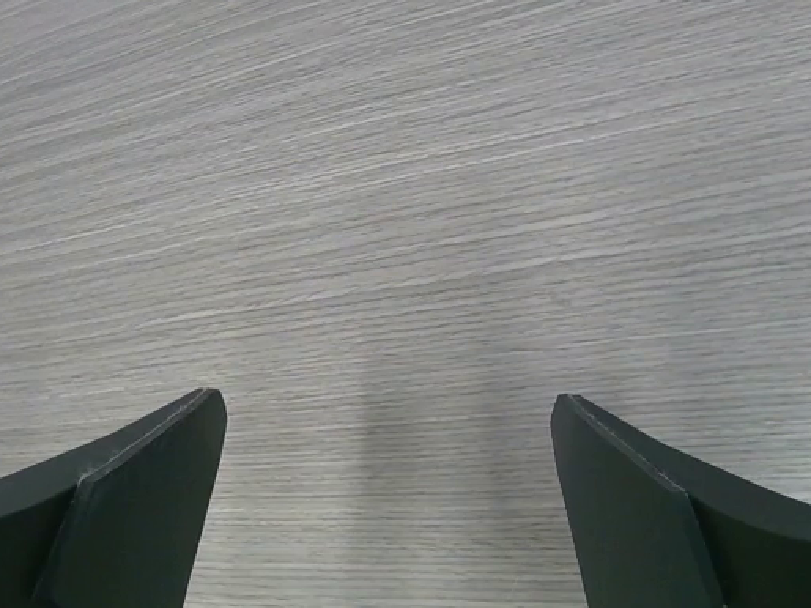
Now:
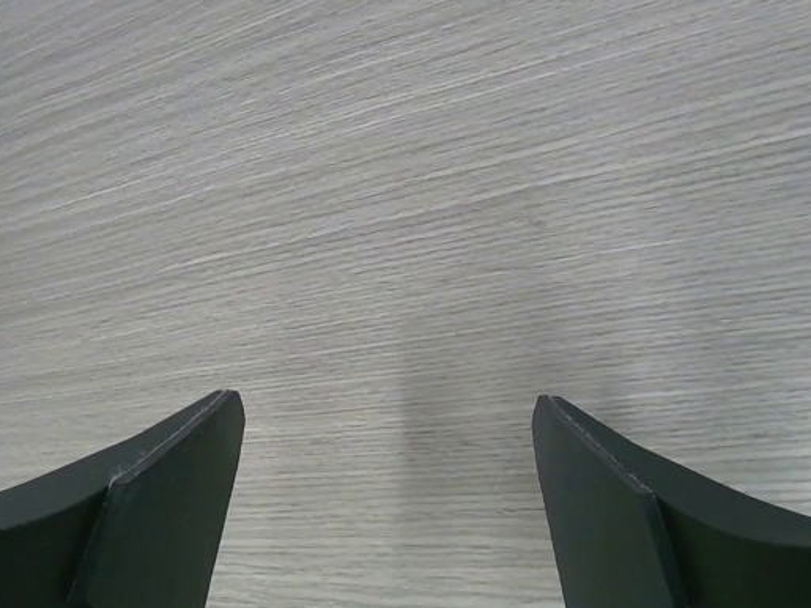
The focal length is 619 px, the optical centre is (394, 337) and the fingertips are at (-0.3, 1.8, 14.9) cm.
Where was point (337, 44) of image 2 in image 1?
[346, 95]
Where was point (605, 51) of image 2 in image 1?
[636, 121]
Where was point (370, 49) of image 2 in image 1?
[382, 102]
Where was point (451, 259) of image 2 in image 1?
[464, 334]
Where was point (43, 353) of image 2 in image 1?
[6, 407]
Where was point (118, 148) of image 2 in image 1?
[103, 189]
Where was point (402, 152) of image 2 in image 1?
[413, 214]
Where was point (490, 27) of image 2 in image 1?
[512, 88]
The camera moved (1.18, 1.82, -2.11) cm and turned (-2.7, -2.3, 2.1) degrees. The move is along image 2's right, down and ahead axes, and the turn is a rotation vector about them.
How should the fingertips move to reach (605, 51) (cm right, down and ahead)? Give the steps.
Same point in image 1: (636, 121)
Lens distortion: small
Without the rotation = (636, 121) rotated by (2.7, 2.3, -2.1) degrees = (661, 74)
Shift in x = 661 - 605 = 56 px
Pixels from centre = 661 - 394 = 267 px
Depth = (focal length × move right - pixels from centre × move ahead) / shift = (619 × 1.18 - 267 × (-2.11)) / 56 = (730.42 - (-563.37)) / 56 = 1293.79 / 56 = 23.1 cm
Right of the camera ≈ 7.9 cm
Down from the camera ≈ -10.8 cm
From the fingertips = (right, down, depth) - fingertips = (7.9, -10.8, 23.1) - (-0.3, 1.8, 14.9) = (8.2, -12.6, 8.2) cm
Between the fingers? no
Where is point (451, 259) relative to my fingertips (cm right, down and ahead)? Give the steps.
Same point in image 1: (464, 334)
Lens distortion: small
Without the rotation = (464, 334) rotated by (2.7, 2.3, -2.1) degrees = (489, 302)
Shift in y = 302 - 259 = 43 px
Pixels from centre = 302 - 337 = -35 px
Depth = (focal length × move down - pixels from centre × move ahead) / shift = (619 × 1.82 - (-35) × (-2.11)) / 43 = (1126.58 - 73.85) / 43 = 1052.73 / 43 = 24.5 cm
Right of the camera = (x - centre x) × depth / focal length = (451 - 394) × 24.5 / 619 = 2.3 cm
Down from the camera = (y - centre y) × depth / focal length = (259 - 337) × 24.5 / 619 = -3.1 cm
From the fingertips = (right, down, depth) - fingertips = (2.3, -3.1, 24.5) - (-0.3, 1.8, 14.9) = (2.6, -4.9, 9.6) cm
Between the fingers? no
